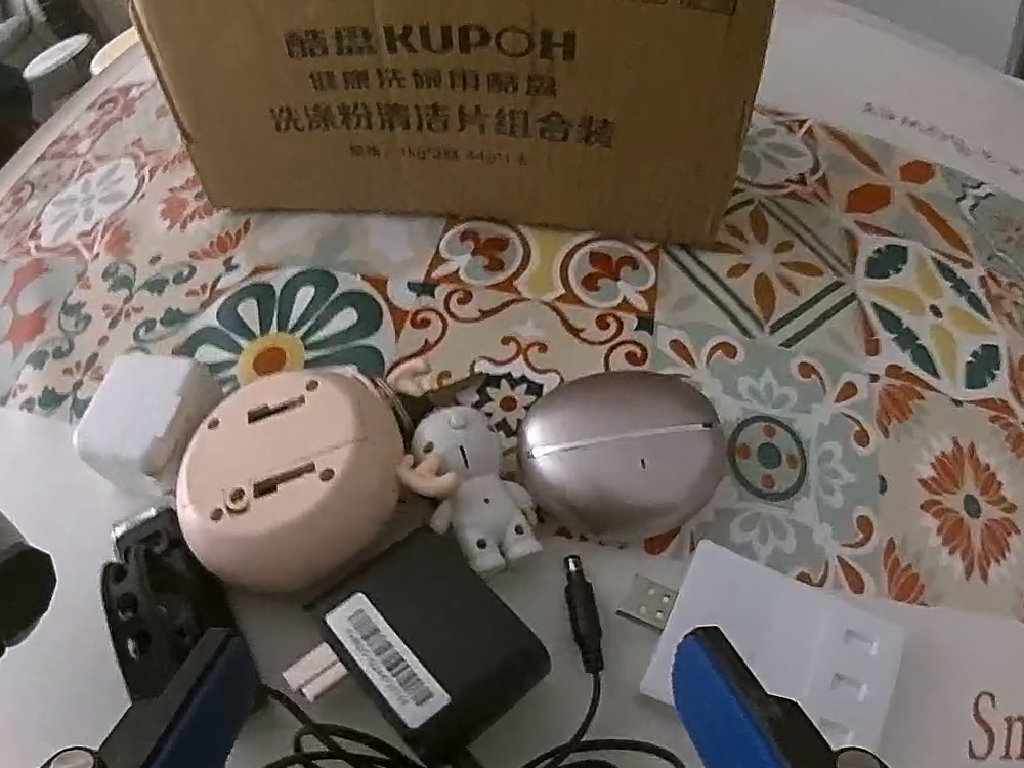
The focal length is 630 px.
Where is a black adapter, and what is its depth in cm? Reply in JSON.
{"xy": [431, 643], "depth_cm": 14.8}
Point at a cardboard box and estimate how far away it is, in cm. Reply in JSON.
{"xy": [511, 29], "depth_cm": 16.7}
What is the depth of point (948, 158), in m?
0.28
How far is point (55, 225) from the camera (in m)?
0.30
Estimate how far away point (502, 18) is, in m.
0.16
